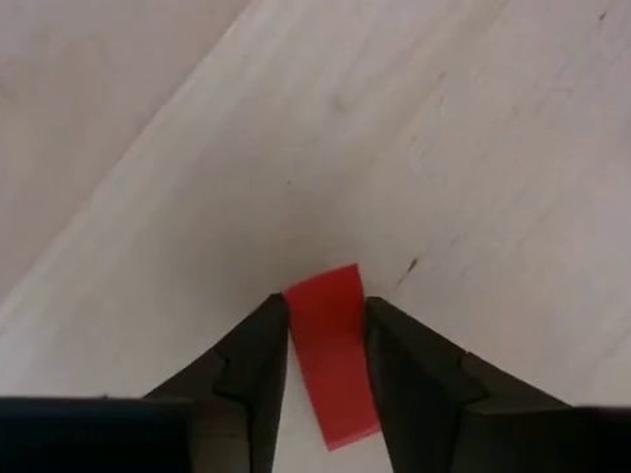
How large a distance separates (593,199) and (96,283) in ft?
0.391

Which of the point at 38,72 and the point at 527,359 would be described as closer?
the point at 38,72

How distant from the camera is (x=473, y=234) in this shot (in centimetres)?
10.5

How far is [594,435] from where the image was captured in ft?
0.124

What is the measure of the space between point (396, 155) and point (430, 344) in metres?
0.043

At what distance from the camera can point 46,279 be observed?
88mm

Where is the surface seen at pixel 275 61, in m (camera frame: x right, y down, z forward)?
(-0.009, -0.037, 0.089)

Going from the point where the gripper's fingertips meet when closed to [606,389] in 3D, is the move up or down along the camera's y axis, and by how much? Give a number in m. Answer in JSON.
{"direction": "down", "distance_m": 0.021}

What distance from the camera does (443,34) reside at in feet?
0.312

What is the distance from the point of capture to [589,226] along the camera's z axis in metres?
0.110

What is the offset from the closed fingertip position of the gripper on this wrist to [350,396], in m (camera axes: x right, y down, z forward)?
(0.007, 0.019, -0.005)

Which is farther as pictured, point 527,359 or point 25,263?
point 527,359

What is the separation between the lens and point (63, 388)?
9.2 centimetres

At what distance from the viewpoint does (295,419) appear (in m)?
0.103

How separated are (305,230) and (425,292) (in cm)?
3.3

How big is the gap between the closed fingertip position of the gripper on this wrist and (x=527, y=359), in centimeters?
5.4

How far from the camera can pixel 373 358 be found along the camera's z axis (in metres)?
0.095

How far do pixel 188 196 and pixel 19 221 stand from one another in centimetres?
3.6

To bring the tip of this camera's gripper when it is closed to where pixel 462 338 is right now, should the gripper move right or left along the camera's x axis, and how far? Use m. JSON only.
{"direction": "right", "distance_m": 0.035}

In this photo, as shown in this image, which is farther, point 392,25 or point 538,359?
point 538,359

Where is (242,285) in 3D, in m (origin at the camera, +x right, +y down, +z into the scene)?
(-0.017, 0.011, 0.096)

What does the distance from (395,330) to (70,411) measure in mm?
63

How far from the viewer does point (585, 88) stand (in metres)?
0.103

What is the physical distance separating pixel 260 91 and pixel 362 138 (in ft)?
0.080

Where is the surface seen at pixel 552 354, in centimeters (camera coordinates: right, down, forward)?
(6.2, 3.1, 11.5)
